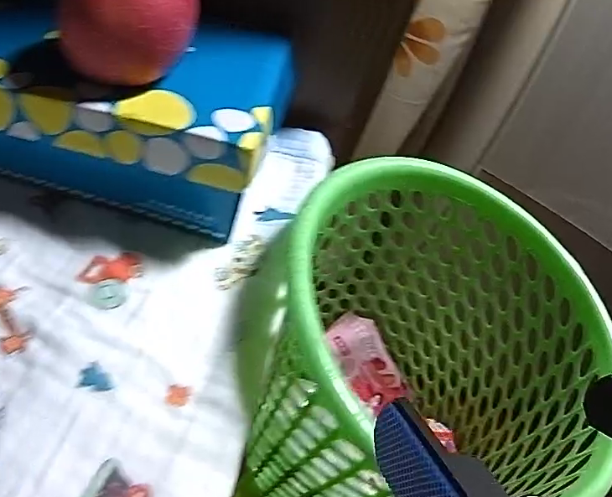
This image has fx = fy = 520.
Input: Estimate the camera's range to point [493, 294]. In centimetres, please. Leave out the unit.
Output: 43.2
Input: Along the viewing direction, how far away is point [536, 185]? In centimetres, please. Leave out the unit.
Output: 67.8
Input: Which object, point [63, 136] or point [335, 411], has more distance to the camera?
Output: point [63, 136]
Input: For this image, determine the depth of point [134, 466]. In centimetres, please. Leave out the unit.
Output: 22.6
Input: How far is point [134, 466] located from point [427, 245]? In centimetres, please. Leave out the unit.
Output: 29.8
Input: Guess how far point [509, 33] is from the lens. In centimetres, please. Leave out the unit.
Output: 67.2
Input: How far is point [427, 245] from me, looking through this camera? In centimetres, please. Leave out the unit.
Output: 43.3
